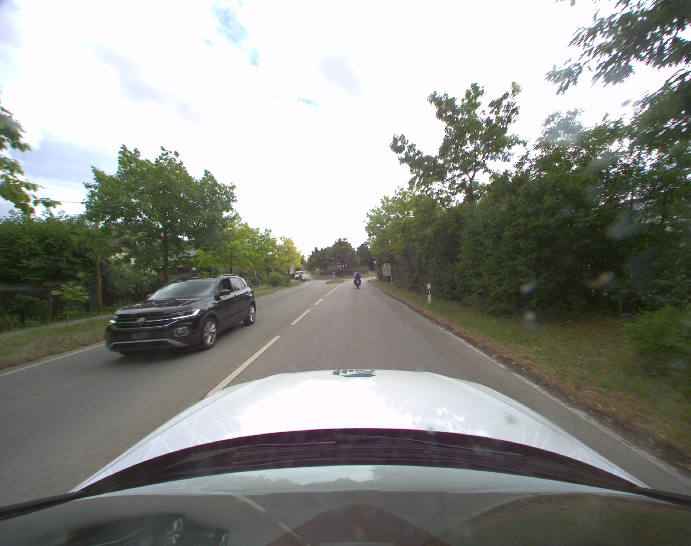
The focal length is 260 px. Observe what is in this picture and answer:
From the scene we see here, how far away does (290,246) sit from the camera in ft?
125

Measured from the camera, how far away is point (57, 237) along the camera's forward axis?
44.3 feet

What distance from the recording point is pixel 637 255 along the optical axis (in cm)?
631

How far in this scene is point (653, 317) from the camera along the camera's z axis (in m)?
3.71

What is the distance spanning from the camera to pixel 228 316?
6428 mm

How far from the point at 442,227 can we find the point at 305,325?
8013 mm

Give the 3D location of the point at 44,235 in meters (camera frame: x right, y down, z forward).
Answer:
(-15.36, -1.81, 12.99)

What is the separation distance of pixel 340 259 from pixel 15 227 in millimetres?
50069

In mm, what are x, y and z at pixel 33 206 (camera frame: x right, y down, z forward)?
(-7093, -1431, 5799)

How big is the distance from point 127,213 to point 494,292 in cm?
1496

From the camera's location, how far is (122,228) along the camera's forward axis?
12.3 meters

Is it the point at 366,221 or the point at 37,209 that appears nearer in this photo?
the point at 37,209

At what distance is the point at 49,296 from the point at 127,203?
7.66 meters

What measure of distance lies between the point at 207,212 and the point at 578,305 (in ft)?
46.9

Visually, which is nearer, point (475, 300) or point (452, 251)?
point (475, 300)

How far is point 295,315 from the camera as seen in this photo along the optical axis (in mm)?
9185

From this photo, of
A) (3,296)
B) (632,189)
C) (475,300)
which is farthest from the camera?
(3,296)

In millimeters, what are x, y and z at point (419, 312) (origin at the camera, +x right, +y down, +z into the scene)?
(2531, 1500, 9503)

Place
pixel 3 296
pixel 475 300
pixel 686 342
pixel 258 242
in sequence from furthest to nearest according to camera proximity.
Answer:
pixel 258 242 → pixel 3 296 → pixel 475 300 → pixel 686 342

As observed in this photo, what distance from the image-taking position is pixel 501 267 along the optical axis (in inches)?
316

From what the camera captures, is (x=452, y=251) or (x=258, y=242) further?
(x=258, y=242)

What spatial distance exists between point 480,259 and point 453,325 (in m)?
3.11

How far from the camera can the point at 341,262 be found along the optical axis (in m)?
64.5
